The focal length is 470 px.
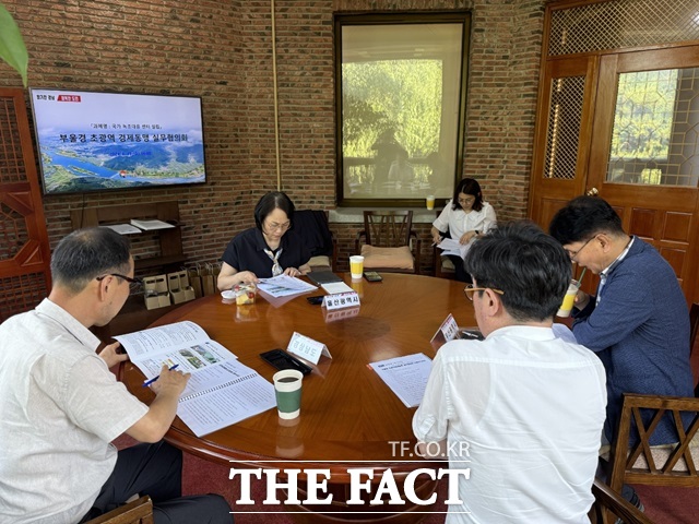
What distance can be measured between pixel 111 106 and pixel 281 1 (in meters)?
1.90

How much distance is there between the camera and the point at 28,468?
106 centimetres

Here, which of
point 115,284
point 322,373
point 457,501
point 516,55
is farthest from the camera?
point 516,55

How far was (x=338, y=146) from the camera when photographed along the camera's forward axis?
16.4 ft

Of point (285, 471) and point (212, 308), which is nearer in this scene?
point (285, 471)

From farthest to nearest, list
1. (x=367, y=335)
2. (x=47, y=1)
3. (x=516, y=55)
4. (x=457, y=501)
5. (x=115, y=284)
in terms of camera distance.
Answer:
(x=516, y=55) → (x=47, y=1) → (x=367, y=335) → (x=115, y=284) → (x=457, y=501)

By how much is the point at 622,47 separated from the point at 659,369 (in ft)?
11.3

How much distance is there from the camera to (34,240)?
3.56 metres

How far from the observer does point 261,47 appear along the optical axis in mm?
4660

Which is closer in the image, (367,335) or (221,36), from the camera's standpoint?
(367,335)

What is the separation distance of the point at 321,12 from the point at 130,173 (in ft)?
7.71

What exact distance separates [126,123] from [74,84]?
0.47 metres

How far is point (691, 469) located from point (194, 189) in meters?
4.30

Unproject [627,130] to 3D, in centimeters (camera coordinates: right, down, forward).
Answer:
(239, -113, 407)

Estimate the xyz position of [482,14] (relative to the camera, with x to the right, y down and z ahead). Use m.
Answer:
(1.26, -2.35, 4.49)

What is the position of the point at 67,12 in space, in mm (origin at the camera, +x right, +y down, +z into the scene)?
(-2218, -1961, 3723)

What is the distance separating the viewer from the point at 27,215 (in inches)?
139

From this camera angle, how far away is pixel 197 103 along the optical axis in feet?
14.2

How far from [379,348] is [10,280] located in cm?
342

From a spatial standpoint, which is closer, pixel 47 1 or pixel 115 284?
pixel 115 284

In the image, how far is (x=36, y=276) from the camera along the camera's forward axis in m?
3.83

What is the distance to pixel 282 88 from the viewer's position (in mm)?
4758

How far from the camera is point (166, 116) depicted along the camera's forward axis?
4.17 meters
